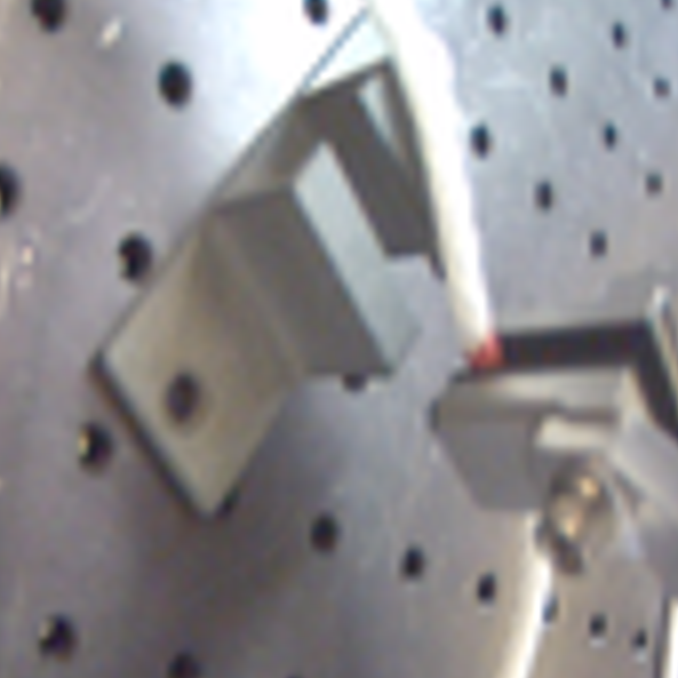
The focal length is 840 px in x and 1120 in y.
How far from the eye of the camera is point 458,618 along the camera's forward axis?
0.18 metres

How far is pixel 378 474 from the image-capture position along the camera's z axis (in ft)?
0.55

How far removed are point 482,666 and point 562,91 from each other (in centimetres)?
10.9

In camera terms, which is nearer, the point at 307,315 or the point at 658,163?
the point at 307,315

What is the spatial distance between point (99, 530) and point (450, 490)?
8.0 cm

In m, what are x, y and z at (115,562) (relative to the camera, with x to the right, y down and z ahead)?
(-0.036, 0.027, 0.131)

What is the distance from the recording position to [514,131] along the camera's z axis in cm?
19.4

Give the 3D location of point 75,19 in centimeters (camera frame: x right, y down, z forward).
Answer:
(-4.2, -3.9, 12.8)

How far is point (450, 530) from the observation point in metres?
0.18

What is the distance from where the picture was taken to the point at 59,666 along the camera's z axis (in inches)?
4.93

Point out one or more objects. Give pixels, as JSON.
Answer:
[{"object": "cable", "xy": [450, 211]}]

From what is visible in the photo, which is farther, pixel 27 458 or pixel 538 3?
pixel 538 3

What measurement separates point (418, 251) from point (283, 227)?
0.097 ft

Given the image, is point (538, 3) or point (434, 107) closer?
point (434, 107)

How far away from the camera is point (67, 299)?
127 millimetres

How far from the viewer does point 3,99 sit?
12.0 cm

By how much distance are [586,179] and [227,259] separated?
0.363 feet

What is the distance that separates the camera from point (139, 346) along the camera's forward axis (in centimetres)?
13.2
